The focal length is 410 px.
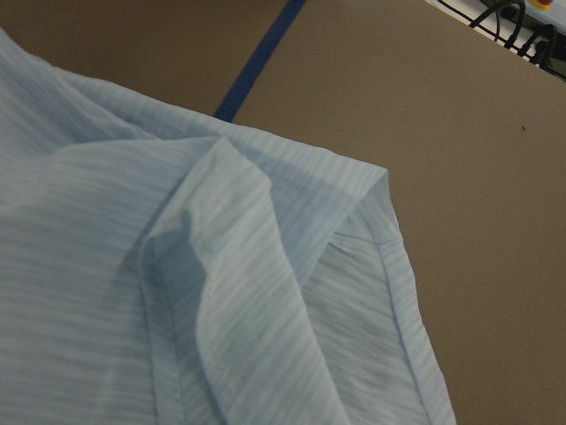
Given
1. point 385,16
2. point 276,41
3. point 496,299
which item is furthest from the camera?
point 385,16

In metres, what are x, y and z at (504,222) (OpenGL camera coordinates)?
(0.134, -0.007, -0.249)

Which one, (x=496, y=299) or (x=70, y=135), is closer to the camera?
(x=70, y=135)

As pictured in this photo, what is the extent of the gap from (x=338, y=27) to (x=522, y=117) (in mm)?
151

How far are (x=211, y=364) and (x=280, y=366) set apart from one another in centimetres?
2.8

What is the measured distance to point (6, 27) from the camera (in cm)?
19.5

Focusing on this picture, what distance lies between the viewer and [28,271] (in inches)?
6.02

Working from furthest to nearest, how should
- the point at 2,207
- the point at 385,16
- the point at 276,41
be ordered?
1. the point at 385,16
2. the point at 276,41
3. the point at 2,207

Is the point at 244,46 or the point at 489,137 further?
the point at 489,137

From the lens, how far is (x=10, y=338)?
14.3 cm

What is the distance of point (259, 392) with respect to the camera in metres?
0.160

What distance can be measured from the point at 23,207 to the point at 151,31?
11.9 cm

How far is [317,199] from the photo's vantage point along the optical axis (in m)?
0.200

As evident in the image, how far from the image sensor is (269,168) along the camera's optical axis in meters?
0.201

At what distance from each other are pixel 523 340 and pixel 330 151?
144 millimetres

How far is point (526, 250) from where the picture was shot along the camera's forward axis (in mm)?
246

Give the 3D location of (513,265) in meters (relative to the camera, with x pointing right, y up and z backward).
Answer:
(0.133, -0.031, -0.237)

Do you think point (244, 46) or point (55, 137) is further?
point (244, 46)

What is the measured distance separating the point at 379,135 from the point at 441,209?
0.186ft

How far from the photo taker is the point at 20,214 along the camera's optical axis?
0.155 meters

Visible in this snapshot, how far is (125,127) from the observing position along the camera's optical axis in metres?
0.187

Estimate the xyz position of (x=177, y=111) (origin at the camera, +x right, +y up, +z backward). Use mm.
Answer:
(-51, 48, -196)

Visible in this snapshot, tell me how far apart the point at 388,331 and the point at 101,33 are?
207 mm
